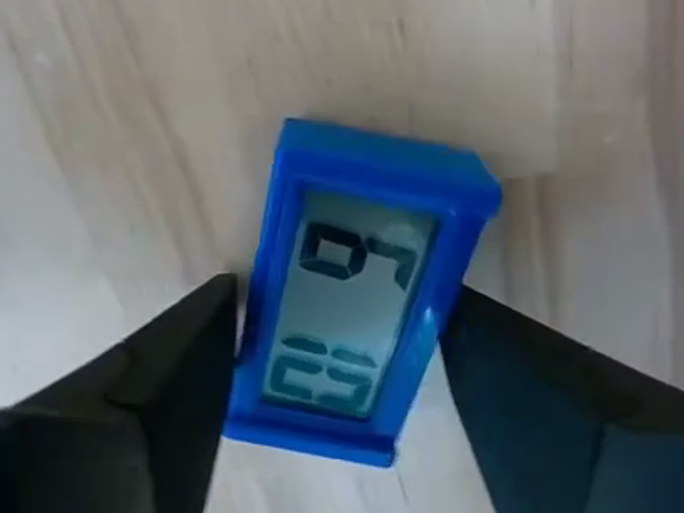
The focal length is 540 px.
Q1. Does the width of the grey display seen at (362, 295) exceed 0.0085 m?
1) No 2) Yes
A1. 2

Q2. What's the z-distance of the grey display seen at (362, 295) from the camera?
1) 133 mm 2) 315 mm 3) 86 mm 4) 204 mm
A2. 3

